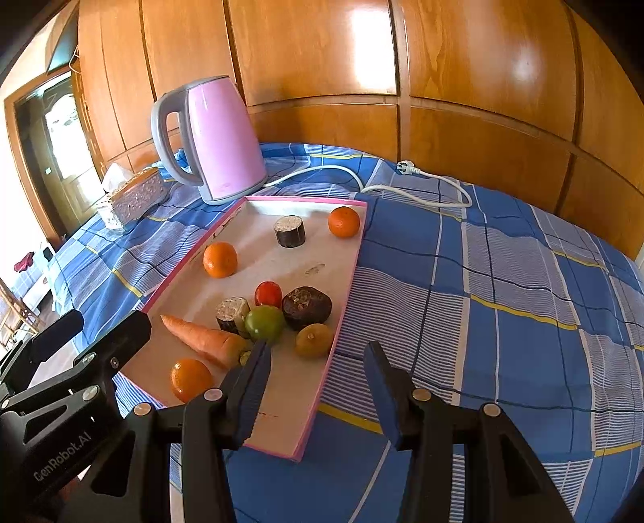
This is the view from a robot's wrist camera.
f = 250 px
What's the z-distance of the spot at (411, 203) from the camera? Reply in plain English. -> It's roughly 32.6 cm from the lens.
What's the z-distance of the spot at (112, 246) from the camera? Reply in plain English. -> It's roughly 40.4 cm from the lens.
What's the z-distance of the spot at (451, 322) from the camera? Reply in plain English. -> It's roughly 20.0 cm from the lens.
